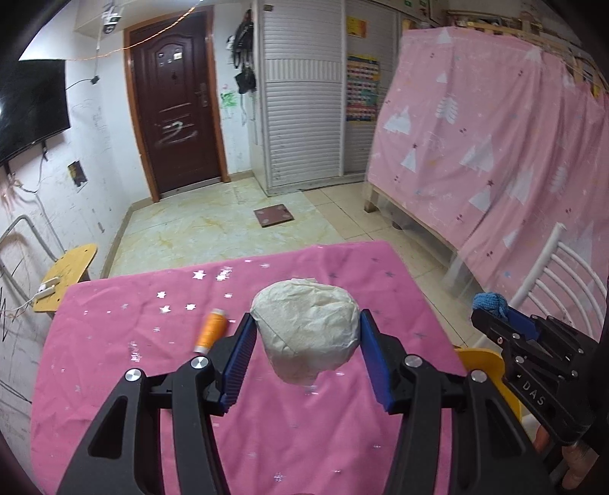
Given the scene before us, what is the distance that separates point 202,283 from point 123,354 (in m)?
0.144

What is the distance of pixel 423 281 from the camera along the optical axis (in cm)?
127.8

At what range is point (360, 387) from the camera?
18.9cm

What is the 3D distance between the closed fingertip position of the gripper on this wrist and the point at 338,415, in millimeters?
112

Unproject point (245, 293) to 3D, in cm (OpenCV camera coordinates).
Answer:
(-7.3, 4.0, 27.6)

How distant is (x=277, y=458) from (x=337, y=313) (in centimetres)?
14.6

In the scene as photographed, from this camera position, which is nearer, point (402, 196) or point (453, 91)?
point (453, 91)

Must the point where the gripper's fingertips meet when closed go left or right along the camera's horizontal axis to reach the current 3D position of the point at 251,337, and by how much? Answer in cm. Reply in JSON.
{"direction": "left", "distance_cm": 2.7}

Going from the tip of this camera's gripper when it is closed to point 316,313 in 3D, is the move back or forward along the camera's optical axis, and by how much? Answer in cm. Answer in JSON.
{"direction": "back", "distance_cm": 2.1}

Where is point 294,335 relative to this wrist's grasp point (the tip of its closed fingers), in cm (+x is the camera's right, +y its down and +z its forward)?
(-0.5, 0.0, -2.7)

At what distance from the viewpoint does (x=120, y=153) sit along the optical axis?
64.23 inches

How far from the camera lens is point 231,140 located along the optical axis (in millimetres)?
2129

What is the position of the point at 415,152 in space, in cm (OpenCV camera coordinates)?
(67.4, -66.0, 121.4)

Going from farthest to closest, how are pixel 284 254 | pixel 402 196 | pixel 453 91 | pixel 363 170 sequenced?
pixel 363 170
pixel 402 196
pixel 453 91
pixel 284 254

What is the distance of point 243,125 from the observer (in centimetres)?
205.5

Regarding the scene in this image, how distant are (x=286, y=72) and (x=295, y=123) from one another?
0.456 meters

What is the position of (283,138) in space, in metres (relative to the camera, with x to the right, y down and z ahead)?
(-0.188, -1.005, 1.758)

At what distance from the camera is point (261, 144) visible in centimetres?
175.6

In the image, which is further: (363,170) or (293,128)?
(363,170)

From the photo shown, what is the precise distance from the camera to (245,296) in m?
0.272

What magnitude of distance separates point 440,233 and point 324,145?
1302mm

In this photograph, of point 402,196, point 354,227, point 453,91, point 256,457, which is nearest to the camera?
point 256,457

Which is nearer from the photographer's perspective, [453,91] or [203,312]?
[203,312]

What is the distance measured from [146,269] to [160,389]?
5.641 ft

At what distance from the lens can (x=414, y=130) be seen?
1.174m

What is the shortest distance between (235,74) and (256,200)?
52.35 inches

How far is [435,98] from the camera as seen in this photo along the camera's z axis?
97.0 cm
